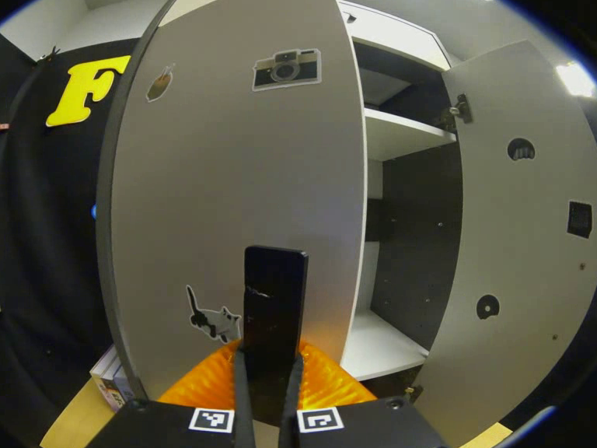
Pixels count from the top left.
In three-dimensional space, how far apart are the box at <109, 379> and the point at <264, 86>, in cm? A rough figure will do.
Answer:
Approximately 62cm.
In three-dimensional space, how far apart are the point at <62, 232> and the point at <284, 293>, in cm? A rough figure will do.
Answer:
Approximately 79cm.
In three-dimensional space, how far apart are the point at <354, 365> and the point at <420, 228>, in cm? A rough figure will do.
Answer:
Approximately 33cm.
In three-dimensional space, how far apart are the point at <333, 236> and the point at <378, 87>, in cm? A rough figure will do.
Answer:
Approximately 54cm.
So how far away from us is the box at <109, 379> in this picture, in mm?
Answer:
305mm from the camera.
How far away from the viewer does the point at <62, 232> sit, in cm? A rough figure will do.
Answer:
Depth: 49cm.
